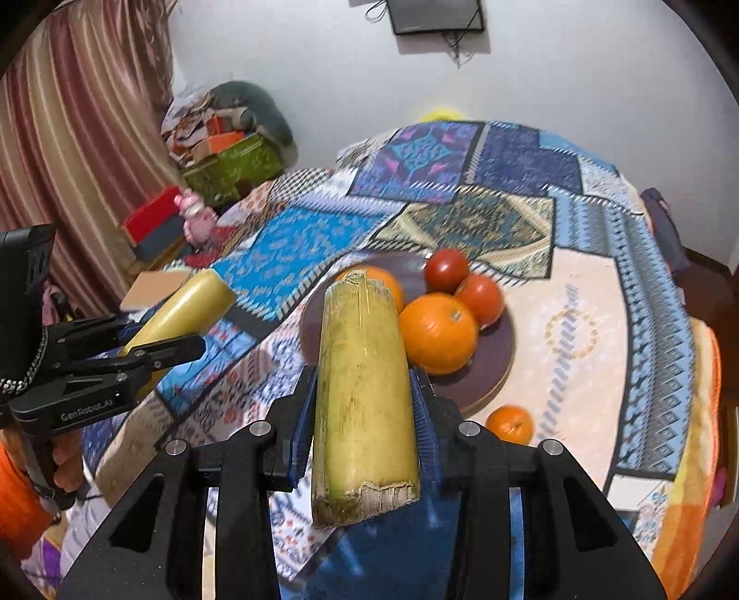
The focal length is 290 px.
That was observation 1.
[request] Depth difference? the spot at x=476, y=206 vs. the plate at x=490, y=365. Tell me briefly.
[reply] The spot at x=476, y=206 is 18.0 centimeters farther back.
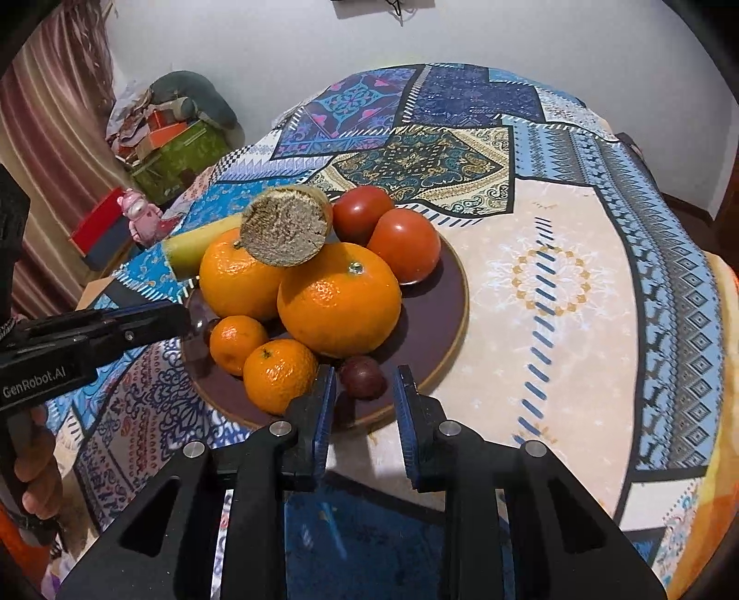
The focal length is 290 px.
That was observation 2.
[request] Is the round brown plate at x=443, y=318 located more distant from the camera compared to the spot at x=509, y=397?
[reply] Yes.
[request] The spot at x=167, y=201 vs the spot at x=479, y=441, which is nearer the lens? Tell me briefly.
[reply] The spot at x=479, y=441 is nearer the lens.
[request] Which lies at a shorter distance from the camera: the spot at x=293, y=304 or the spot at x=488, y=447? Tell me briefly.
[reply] Should be the spot at x=488, y=447.
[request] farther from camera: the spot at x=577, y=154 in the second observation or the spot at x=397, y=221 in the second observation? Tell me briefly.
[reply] The spot at x=577, y=154 in the second observation is further.
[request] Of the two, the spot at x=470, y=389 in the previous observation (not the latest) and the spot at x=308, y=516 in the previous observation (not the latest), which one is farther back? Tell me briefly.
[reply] Farther: the spot at x=470, y=389 in the previous observation (not the latest)
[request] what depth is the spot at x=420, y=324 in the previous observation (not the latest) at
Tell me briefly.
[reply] Maybe 20.1 centimeters.
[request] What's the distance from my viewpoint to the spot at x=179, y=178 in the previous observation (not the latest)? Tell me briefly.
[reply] 133.5 centimeters, roughly.
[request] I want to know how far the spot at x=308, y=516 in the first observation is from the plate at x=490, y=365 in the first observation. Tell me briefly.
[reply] About 18.1 centimeters, straight-line.
